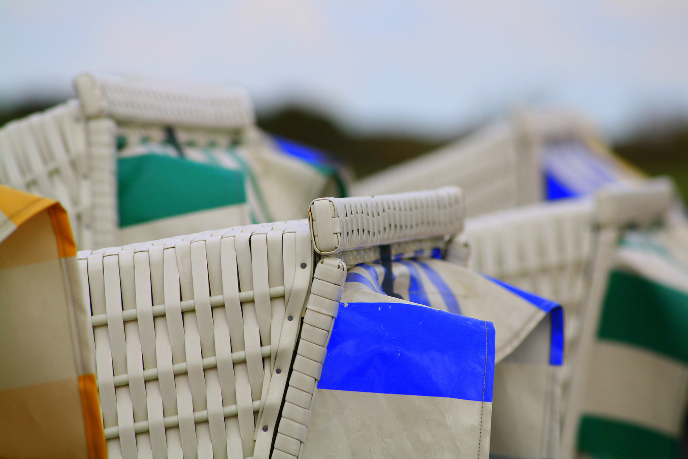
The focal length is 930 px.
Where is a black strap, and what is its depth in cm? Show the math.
Location: (387, 271)
Edges: (384, 245), (391, 296)
Span in the image = sqrt((391 - 384)^2 + (296 - 245)^2) = 51 px
Actual span ≈ 9.0 cm
Distance from the camera = focal length * actual span / span in the image = 930 * 9.0 / 51 = 164.1 cm
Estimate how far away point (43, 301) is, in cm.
149.6
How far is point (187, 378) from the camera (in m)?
1.522
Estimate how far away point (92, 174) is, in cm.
200.6
